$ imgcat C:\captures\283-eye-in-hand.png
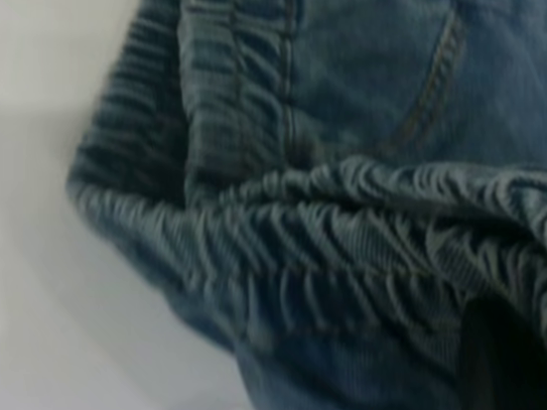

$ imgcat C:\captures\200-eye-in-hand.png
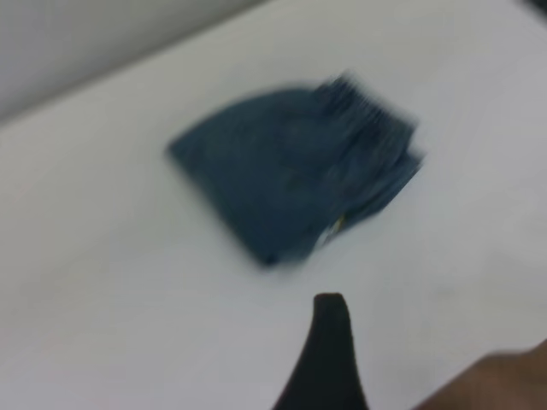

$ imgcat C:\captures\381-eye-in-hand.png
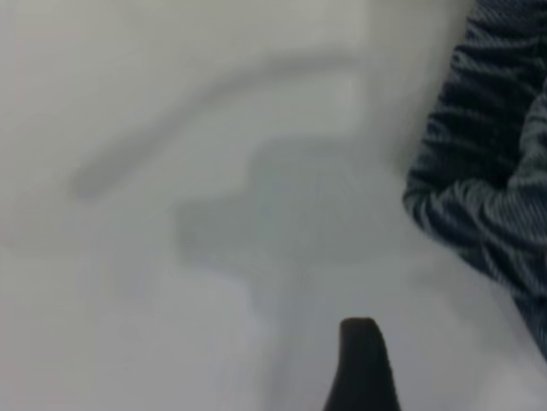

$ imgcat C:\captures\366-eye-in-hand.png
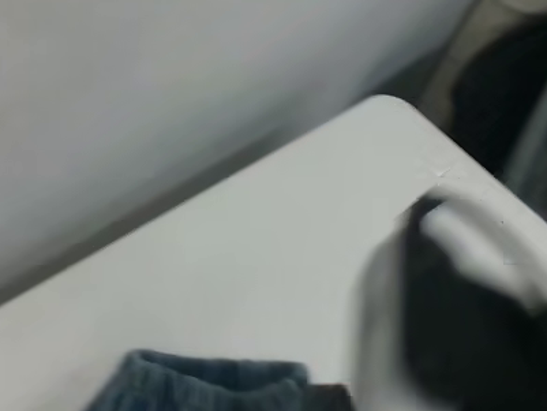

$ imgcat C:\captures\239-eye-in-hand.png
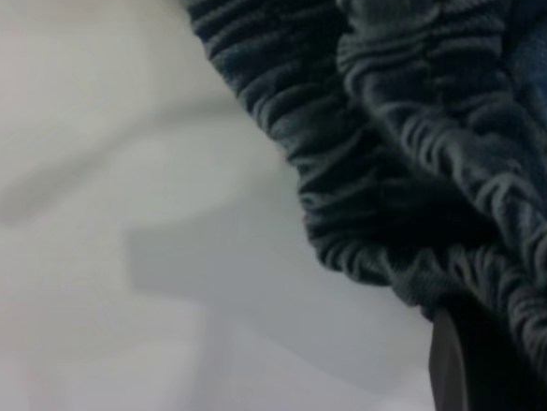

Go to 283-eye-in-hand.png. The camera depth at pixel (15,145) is 187 mm.
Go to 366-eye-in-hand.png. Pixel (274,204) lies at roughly 533 mm from the camera.
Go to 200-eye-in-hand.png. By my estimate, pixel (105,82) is 612 mm from the camera.
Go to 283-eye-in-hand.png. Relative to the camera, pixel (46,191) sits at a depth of 190 mm.
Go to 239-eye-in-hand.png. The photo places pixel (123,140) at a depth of 147 mm.
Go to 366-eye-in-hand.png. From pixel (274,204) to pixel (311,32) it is 115 mm.
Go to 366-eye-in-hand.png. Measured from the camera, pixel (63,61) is 381 mm away.
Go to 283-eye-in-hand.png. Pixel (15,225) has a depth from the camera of 185 mm.
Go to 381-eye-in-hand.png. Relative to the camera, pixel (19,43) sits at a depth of 148 mm.
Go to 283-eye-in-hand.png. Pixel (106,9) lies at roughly 204 mm from the camera.
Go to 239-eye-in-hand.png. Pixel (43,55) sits 142 mm from the camera.
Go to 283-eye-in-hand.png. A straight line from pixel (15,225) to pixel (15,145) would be 24 mm long.
